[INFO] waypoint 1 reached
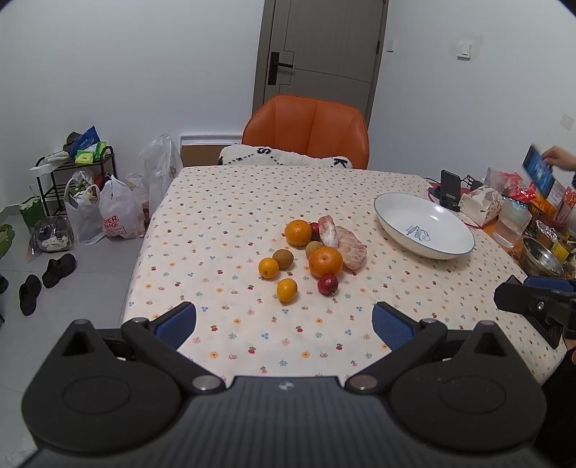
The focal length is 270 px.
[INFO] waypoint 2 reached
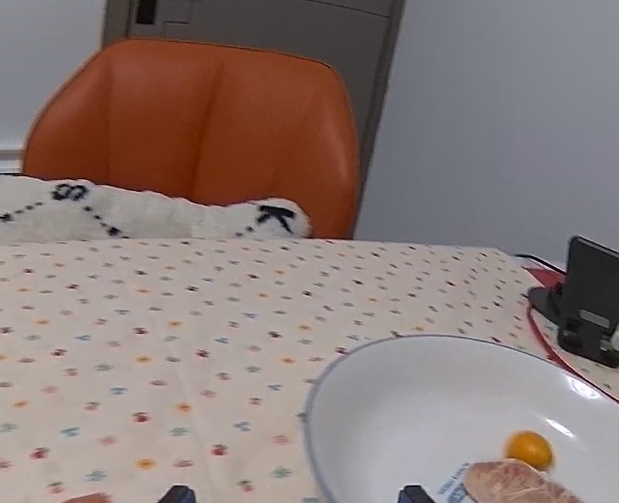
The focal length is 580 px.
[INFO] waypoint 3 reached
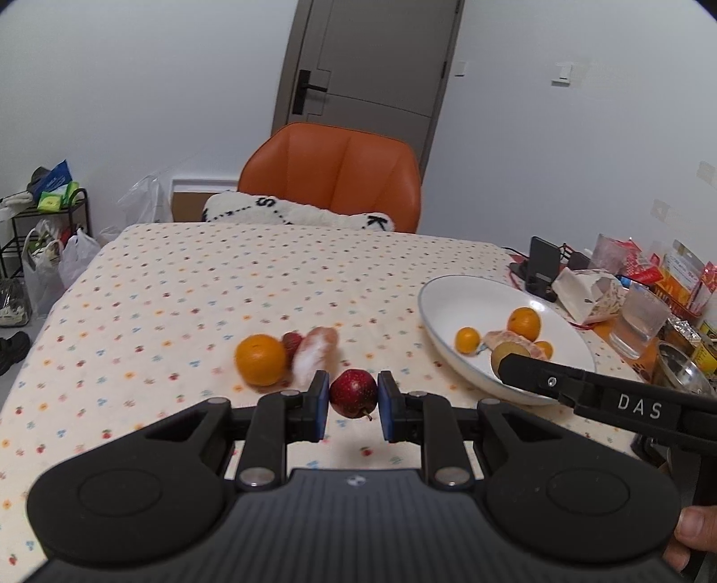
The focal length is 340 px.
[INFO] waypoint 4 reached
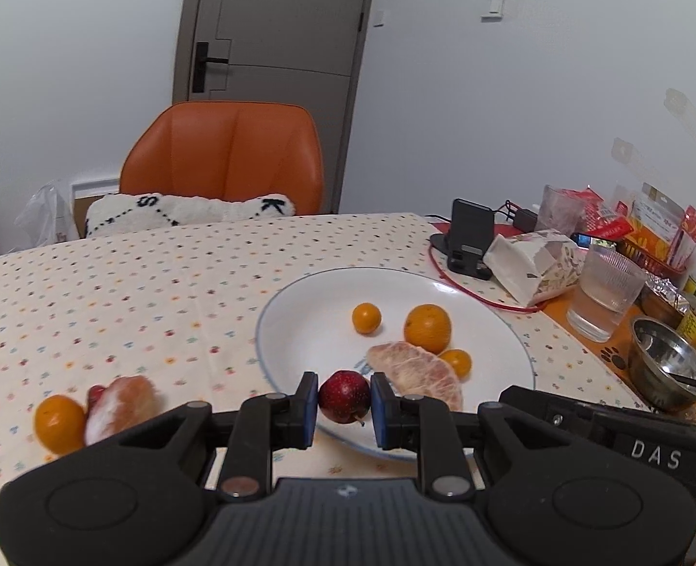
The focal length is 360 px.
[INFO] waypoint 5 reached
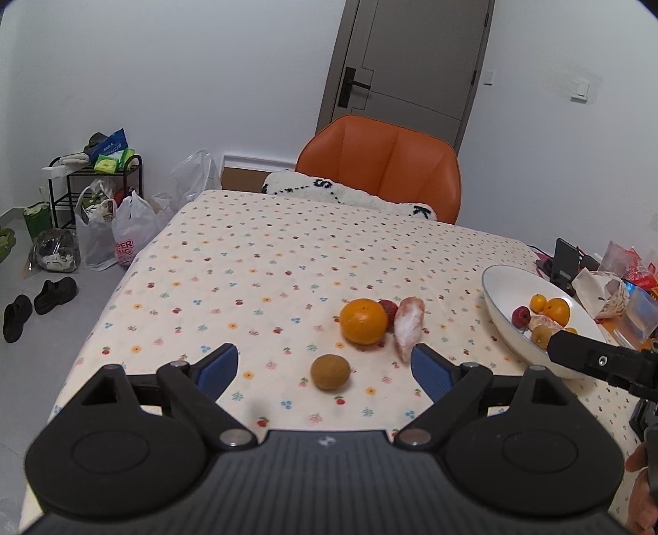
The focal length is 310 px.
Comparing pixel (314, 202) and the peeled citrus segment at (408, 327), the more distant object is pixel (314, 202).
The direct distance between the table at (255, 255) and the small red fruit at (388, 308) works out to 163 mm.
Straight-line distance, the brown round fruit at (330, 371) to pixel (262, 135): 1649 mm.
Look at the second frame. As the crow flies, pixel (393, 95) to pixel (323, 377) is 1657 mm.
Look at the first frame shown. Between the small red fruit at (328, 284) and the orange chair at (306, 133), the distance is 832 mm.
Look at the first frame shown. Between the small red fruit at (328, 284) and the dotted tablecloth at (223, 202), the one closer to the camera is the small red fruit.
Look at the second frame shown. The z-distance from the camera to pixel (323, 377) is 275 mm.
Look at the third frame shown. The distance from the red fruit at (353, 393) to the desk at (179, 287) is 273 mm.
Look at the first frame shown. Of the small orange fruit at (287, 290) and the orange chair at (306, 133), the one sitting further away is the orange chair.
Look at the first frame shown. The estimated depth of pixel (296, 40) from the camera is 1435 mm.
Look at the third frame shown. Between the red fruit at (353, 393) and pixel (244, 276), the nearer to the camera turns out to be the red fruit at (353, 393).
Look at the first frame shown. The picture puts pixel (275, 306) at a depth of 300 mm.
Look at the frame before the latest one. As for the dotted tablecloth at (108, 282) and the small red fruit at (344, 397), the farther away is the dotted tablecloth.
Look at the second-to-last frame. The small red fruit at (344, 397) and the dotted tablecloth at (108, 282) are 320 mm apart.
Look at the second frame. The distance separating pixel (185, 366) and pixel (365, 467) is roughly 129 mm.
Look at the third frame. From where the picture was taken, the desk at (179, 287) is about 327 mm away.
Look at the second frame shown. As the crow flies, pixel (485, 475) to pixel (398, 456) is 47 mm.
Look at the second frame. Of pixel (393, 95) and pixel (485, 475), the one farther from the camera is pixel (393, 95).
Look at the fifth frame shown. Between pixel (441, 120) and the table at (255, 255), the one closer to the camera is the table at (255, 255).
